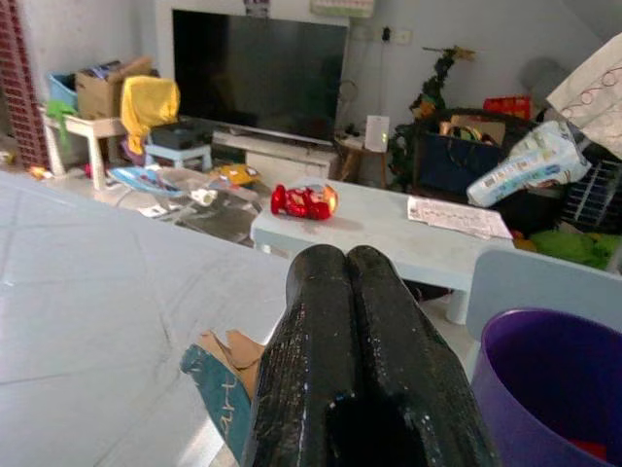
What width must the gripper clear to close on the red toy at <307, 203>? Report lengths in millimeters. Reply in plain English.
The red toy at <307, 203> measures 83 mm across.
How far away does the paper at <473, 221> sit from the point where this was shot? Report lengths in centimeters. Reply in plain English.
Looking through the camera, the paper at <473, 221> is about 121.9 cm away.
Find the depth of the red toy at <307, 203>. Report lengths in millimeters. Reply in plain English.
The range from the camera to the red toy at <307, 203> is 1074 mm.
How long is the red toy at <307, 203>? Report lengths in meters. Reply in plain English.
The estimate for the length of the red toy at <307, 203> is 0.181 m.
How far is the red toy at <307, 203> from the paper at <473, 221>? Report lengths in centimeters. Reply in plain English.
The Euclidean distance from the red toy at <307, 203> to the paper at <473, 221> measures 53.2 cm.
